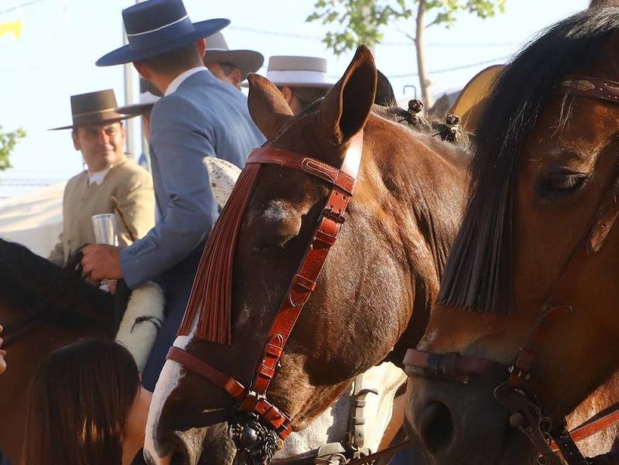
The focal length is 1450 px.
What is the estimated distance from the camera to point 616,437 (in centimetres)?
336

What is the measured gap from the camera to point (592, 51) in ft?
8.85

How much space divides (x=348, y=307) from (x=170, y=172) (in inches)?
71.5

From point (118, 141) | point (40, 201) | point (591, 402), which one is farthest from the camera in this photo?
point (40, 201)

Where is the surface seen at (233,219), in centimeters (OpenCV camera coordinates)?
(-19, -3, 360)

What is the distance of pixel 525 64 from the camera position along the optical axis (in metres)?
2.73

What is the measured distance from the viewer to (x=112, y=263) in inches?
227

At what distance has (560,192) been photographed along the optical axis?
2576mm

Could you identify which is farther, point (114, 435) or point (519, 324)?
point (114, 435)

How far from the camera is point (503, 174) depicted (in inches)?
103

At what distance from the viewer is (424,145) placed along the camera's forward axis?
387 cm

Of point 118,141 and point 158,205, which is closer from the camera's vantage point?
point 158,205

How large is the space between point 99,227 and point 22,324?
53 centimetres

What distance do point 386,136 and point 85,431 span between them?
112 centimetres

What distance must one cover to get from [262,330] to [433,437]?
99 cm

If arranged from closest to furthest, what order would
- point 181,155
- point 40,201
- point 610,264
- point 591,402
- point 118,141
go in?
point 610,264, point 591,402, point 181,155, point 118,141, point 40,201

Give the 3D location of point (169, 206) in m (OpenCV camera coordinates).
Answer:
(-0.50, -0.09, 5.23)

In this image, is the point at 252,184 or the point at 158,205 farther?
the point at 158,205

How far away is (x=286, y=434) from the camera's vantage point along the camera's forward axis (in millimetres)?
3611

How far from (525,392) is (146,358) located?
9.57 ft

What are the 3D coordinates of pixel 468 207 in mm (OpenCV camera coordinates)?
(293, -45, 2668)

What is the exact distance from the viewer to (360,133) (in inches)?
146

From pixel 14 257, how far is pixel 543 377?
4107 millimetres
